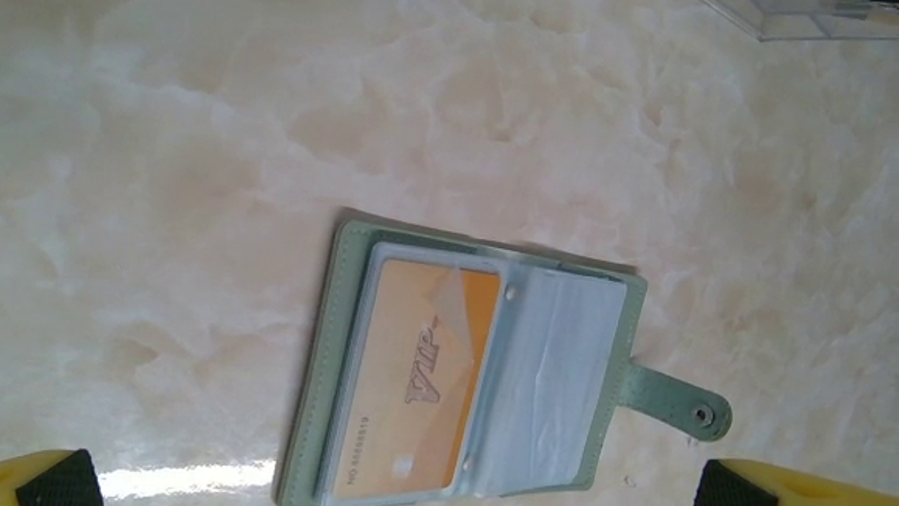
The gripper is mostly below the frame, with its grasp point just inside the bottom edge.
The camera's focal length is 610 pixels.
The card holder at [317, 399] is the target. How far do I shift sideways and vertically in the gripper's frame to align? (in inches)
The sideways and vertical offset from the gripper's axis to the card holder at [317, 399] is 1.1 in to the left and 2.4 in down.
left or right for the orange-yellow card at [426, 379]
For the orange-yellow card at [426, 379], it's right.
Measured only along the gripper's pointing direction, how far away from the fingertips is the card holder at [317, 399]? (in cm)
Around 9.6 cm to go.
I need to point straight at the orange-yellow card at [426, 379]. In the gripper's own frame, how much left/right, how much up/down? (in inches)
The alignment correction needed for the orange-yellow card at [426, 379] in the end effector's frame is 0.4 in to the right and 2.5 in down.
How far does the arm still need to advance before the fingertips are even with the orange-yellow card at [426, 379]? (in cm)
11.1 cm more.
